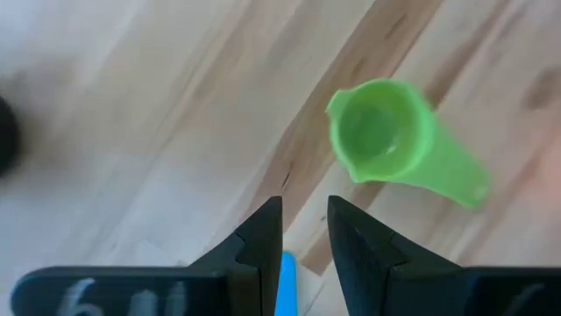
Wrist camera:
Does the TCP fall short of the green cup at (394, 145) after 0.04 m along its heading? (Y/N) Y.
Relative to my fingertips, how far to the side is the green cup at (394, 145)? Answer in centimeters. 7.3 right
